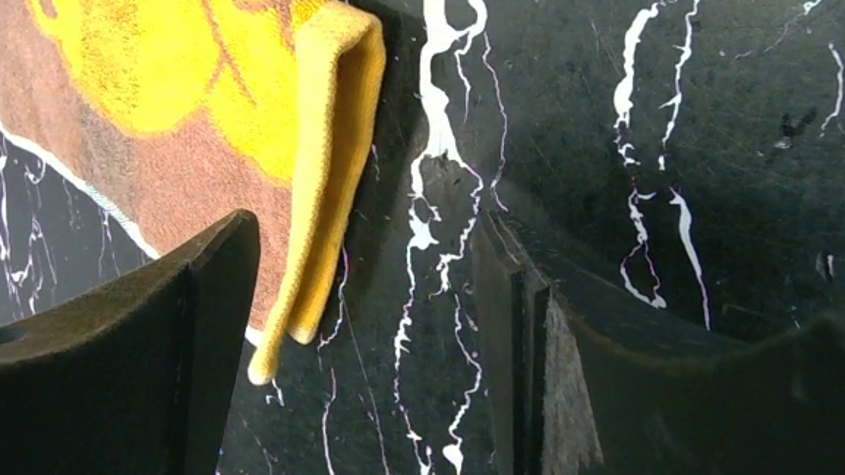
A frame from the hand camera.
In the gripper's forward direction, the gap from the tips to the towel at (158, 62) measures 9.8 cm.
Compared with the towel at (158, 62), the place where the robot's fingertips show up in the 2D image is lower.
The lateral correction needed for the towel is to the left.
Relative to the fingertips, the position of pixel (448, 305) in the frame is lower.
